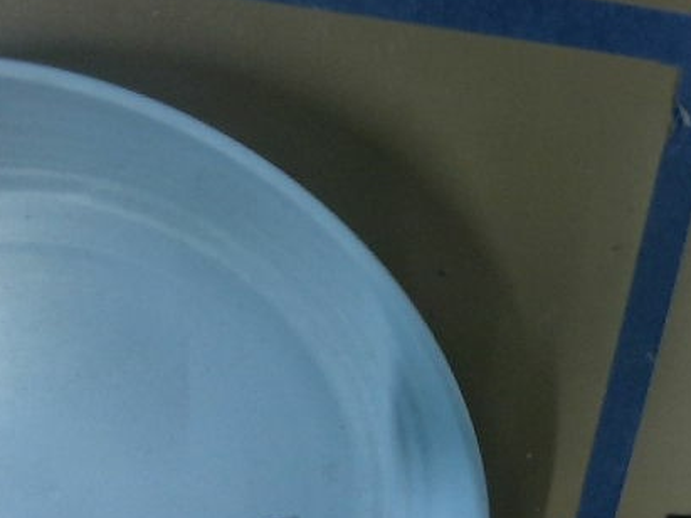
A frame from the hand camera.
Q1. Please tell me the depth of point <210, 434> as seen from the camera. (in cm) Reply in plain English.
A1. The depth of point <210, 434> is 18.4 centimeters.

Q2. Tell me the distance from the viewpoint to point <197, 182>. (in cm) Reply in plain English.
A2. The camera is separated from point <197, 182> by 15.7 centimeters.

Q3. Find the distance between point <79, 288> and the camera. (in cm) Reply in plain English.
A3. Along the camera's viewing axis, point <79, 288> is 17.6 centimeters out.

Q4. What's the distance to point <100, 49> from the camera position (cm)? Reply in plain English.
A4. The distance between the camera and point <100, 49> comes out to 16.4 centimeters.

